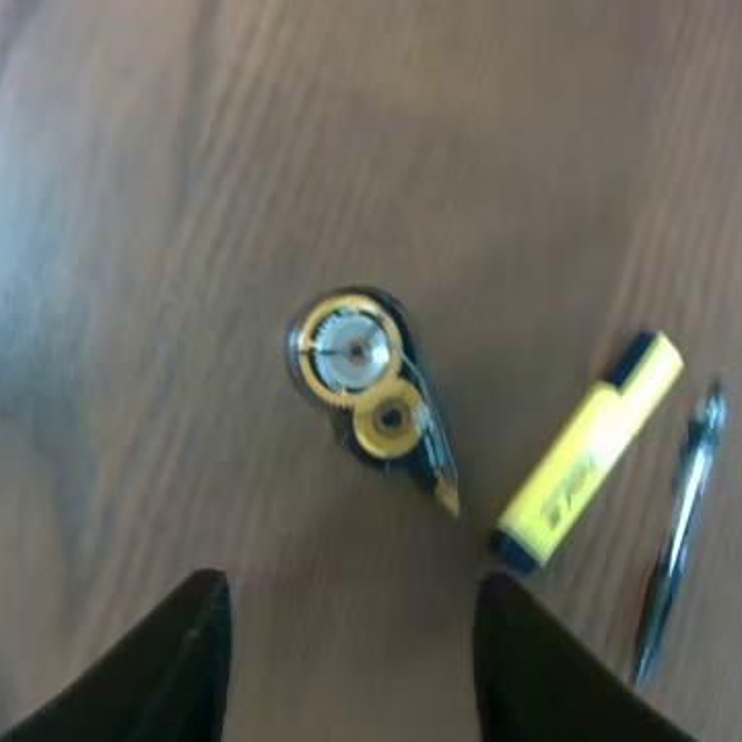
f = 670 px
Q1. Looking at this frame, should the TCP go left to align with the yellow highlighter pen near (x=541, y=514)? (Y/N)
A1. N

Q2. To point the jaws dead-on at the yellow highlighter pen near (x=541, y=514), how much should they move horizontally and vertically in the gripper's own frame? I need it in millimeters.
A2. right by 79 / down by 99

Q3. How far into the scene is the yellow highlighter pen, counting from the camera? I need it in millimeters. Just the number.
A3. 271

